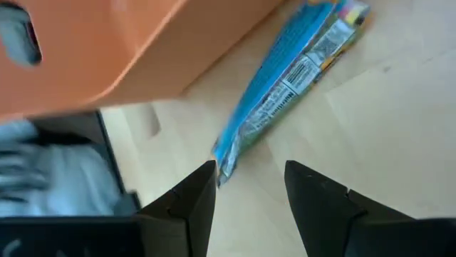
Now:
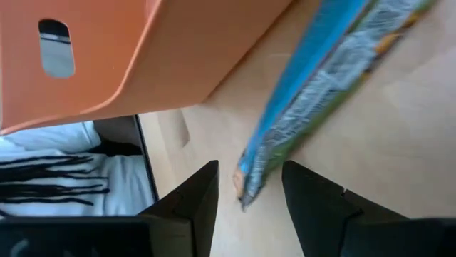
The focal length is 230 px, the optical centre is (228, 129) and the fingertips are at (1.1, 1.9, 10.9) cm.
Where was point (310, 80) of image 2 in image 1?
[275, 86]
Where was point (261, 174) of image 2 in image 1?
[235, 158]
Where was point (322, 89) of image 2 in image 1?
[283, 93]
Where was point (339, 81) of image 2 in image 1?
[295, 88]
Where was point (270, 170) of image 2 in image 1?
[241, 155]
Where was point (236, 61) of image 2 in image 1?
[212, 62]
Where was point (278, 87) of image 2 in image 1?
[249, 88]
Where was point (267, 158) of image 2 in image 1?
[240, 146]
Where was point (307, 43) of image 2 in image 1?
[273, 56]
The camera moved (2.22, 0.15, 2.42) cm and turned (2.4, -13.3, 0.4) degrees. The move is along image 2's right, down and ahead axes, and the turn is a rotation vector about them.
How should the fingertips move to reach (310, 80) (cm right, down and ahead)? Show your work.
In image 1: (275, 86)
Lens distortion: small
With the camera's turn undone = (275, 86) rotated by (-2.4, 13.3, -0.4) degrees = (334, 92)
Parallax in x = 334 - 310 = 24 px
Pixels from centre = 334 - 228 = 106 px
Depth = (focal length · move right - pixels from centre · move ahead) / parallax = (230 · 2.22 - 106 · 2.42) / 24 = (510.6 - 256.52) / 24 = 254.08 / 24 = 10.6 cm
Right of the camera = (x - centre x) · depth / focal length = (310 - 228) · 10.6 / 230 = 3.8 cm
Down from the camera = (y - centre y) · depth / focal length = (80 - 129) · 10.6 / 230 = -2.3 cm
Offset = (right, down, depth) - fingertips = (3.8, -2.3, 10.6) - (1.1, 1.9, 10.9) = (2.7, -4.2, -0.3) cm
Between the fingers? no
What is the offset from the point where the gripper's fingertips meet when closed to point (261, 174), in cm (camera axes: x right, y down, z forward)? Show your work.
In image 1: (235, 158)
Lens distortion: small
With the camera's turn undone = (235, 158) rotated by (-2.4, 13.3, -0.4) degrees = (290, 169)
Parallax in x = 290 - 261 = 29 px
Pixels from centre = 290 - 228 = 62 px
Depth = (focal length · move right - pixels from centre · move ahead) / parallax = (230 · 2.22 - 62 · 2.42) / 29 = (510.6 - 150.04) / 29 = 360.56 / 29 = 12.4 cm
Right of the camera = (x - centre x) · depth / focal length = (261 - 228) · 12.4 / 230 = 1.8 cm
Down from the camera = (y - centre y) · depth / focal length = (174 - 129) · 12.4 / 230 = 2.4 cm
Offset = (right, down, depth) - fingertips = (1.8, 2.4, 12.4) - (1.1, 1.9, 10.9) = (0.7, 0.5, 1.5) cm
Between the fingers? maybe
